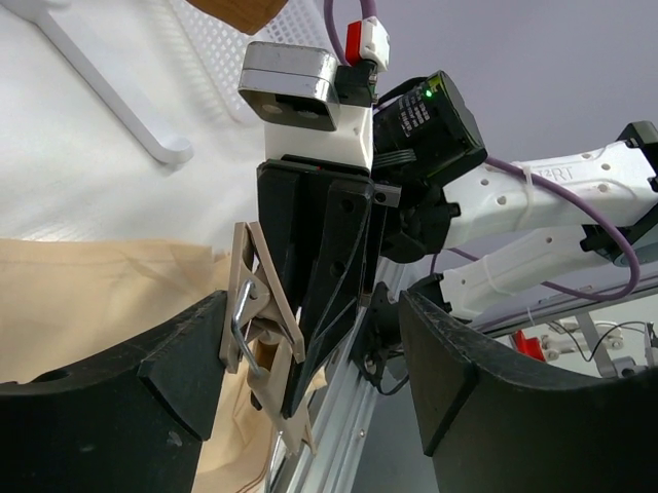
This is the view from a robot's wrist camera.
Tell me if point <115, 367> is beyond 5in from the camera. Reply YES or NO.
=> NO.
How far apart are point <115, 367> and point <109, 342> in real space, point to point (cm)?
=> 25.1cm.
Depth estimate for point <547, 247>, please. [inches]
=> 17.9in.
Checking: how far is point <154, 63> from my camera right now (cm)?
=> 44.7cm.
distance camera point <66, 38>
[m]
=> 0.343m.
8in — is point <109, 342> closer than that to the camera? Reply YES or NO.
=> NO.
